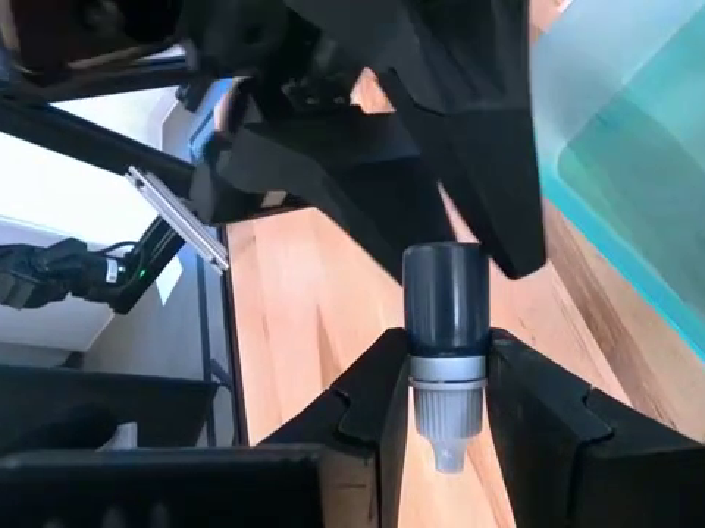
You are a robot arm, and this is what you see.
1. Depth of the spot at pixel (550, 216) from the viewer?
Approximately 272 mm
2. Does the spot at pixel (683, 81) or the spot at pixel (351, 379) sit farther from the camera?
The spot at pixel (683, 81)
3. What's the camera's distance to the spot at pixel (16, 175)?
Approximately 2378 mm
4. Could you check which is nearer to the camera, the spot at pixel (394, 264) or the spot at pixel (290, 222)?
The spot at pixel (394, 264)
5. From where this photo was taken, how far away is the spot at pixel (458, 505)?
Approximately 268 mm
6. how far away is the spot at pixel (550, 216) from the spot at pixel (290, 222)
Approximately 275 mm
